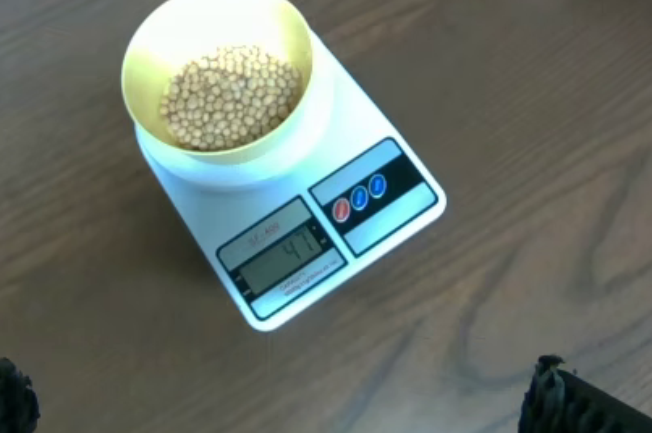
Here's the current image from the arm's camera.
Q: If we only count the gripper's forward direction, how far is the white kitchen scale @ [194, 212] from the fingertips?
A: About 9.5 in
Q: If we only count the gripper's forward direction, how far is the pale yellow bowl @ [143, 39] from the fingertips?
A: About 10.8 in
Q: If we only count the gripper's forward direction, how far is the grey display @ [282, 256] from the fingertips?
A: About 8.7 in
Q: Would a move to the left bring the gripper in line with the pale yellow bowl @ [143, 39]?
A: Yep
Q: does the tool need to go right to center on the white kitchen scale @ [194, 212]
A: Nope
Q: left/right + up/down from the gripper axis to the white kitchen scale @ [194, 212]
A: Left by 2.3 in and down by 3.2 in
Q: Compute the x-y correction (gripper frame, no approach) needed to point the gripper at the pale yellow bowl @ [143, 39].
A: Left by 3.5 in and up by 1.0 in
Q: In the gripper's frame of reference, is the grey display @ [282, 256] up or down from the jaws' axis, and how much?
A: Down by 4.0 in
